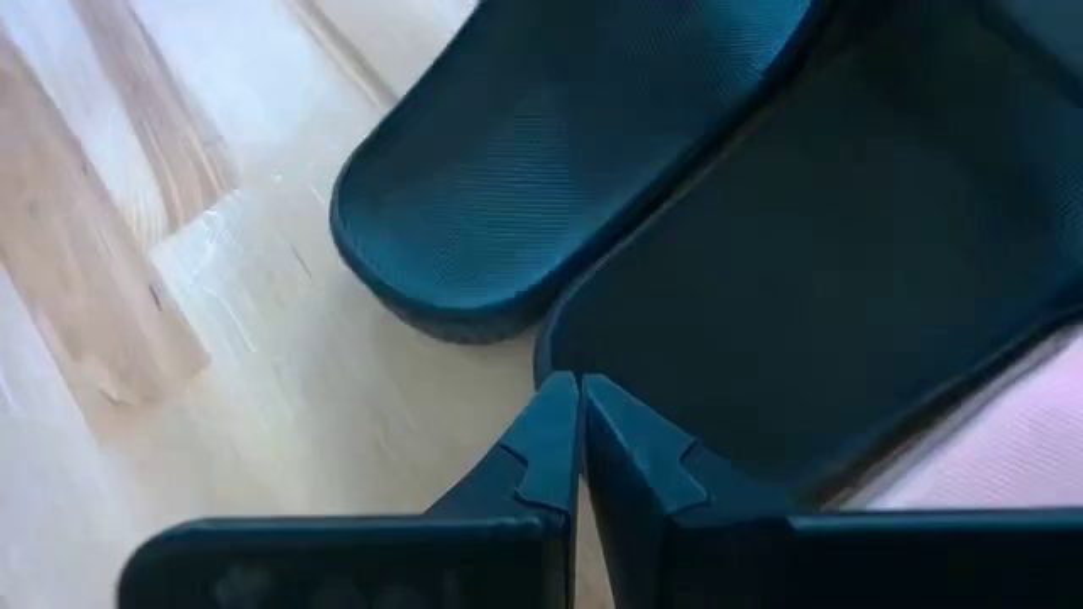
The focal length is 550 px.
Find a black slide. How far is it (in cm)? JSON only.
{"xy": [855, 269], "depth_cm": 13.9}
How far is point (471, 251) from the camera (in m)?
0.14
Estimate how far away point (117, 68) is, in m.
0.21
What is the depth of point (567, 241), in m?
0.14
